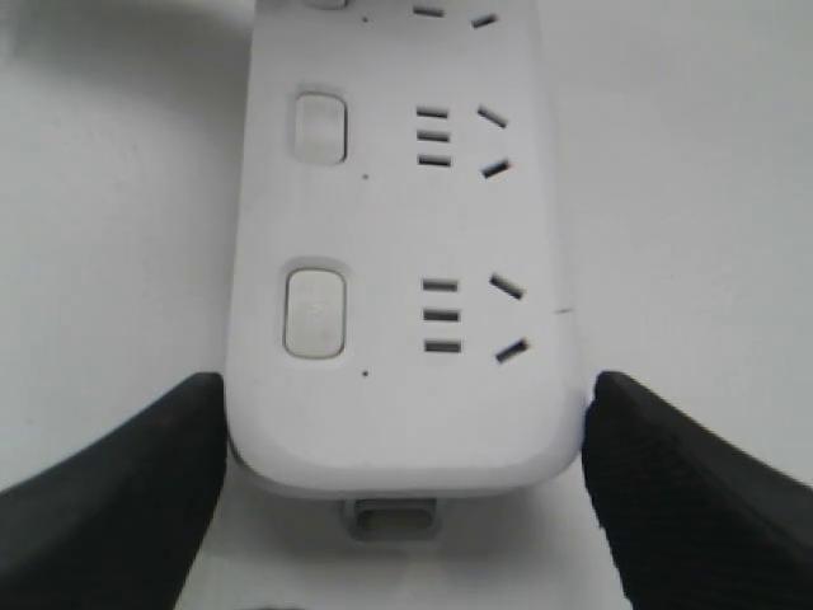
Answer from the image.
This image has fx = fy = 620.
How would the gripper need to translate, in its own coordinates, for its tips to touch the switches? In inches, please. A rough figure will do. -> left by 1 in; up by 1 in; back by 0 in
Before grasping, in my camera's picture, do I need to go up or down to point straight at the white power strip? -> up
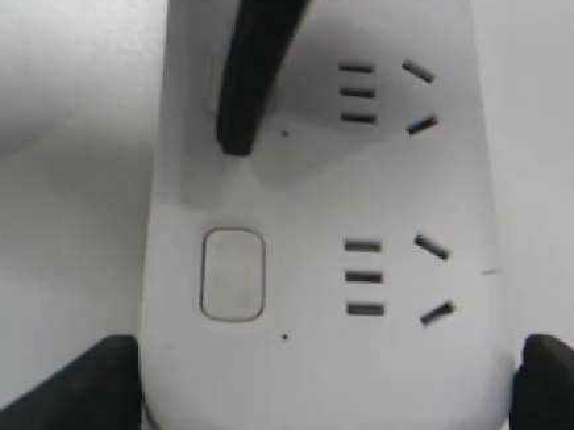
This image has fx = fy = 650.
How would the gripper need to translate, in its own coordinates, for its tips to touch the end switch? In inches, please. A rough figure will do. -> left by 1 in; up by 1 in; forward by 0 in
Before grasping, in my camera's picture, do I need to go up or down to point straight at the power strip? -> up
